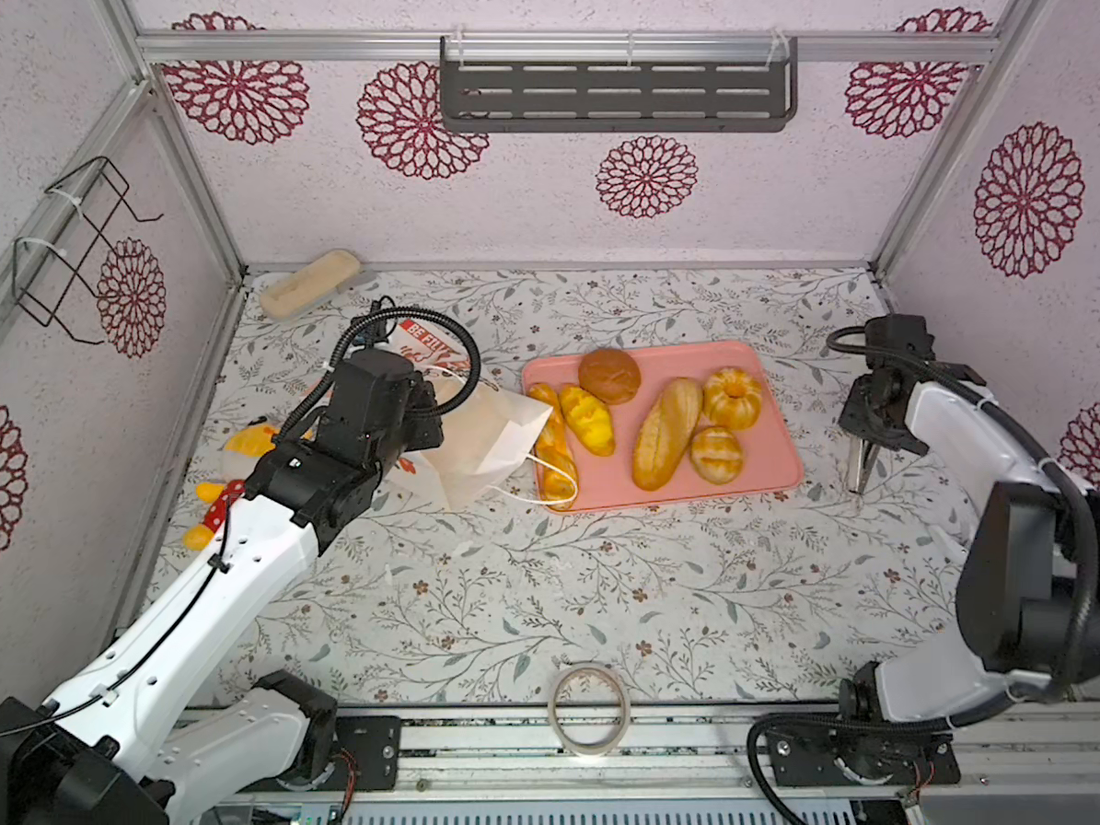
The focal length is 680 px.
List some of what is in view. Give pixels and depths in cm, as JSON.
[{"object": "clear tape roll", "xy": [623, 691], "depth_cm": 78.0}]
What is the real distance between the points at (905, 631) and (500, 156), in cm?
87.2
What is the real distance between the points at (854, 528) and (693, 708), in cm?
33.2
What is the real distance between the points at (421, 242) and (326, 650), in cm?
69.0
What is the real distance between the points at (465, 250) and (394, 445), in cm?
66.9
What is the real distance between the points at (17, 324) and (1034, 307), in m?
1.227
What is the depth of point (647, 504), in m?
0.957
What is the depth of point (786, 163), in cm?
112.7
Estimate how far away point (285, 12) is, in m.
0.925
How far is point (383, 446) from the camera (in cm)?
62.3
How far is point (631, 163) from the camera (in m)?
1.130
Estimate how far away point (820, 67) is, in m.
0.993
